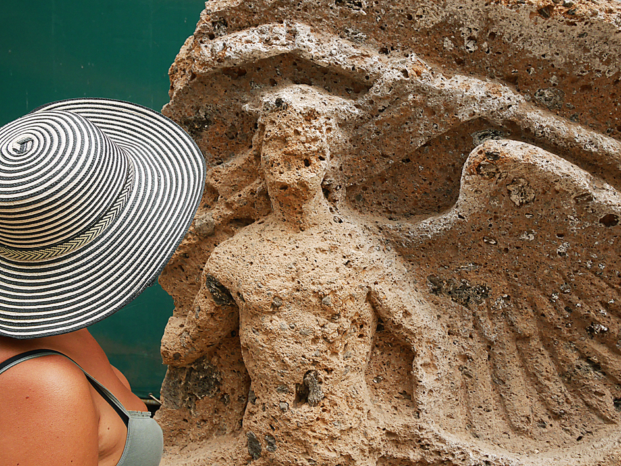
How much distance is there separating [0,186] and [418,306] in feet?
2.94

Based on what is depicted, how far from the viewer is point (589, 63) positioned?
1155mm

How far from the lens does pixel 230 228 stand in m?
1.32

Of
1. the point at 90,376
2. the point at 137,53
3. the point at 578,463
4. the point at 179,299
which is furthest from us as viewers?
the point at 137,53

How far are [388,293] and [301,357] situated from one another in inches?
9.8

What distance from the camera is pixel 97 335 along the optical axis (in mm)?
2287

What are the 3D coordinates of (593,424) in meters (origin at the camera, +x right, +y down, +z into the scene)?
(0.64, 0.43, 1.20)

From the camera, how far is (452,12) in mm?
1199

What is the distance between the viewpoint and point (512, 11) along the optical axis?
1165 mm

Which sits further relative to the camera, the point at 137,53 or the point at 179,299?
the point at 137,53

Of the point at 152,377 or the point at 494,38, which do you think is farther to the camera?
the point at 152,377

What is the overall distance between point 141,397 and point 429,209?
1.67 metres

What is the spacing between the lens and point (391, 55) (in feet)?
4.03

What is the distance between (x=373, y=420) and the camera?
1.20m

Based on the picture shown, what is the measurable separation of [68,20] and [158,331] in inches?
49.8

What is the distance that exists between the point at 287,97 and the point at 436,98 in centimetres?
34

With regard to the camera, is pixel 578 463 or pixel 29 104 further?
pixel 29 104

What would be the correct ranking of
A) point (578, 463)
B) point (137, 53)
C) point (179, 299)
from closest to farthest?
point (578, 463) → point (179, 299) → point (137, 53)

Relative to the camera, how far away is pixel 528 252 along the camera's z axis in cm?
122

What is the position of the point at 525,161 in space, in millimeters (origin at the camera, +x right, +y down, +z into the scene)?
(455, -152, 1123)

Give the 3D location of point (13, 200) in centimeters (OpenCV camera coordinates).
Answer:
(-35, -4, 64)

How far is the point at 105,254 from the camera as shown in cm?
73

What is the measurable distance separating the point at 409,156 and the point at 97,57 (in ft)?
4.45
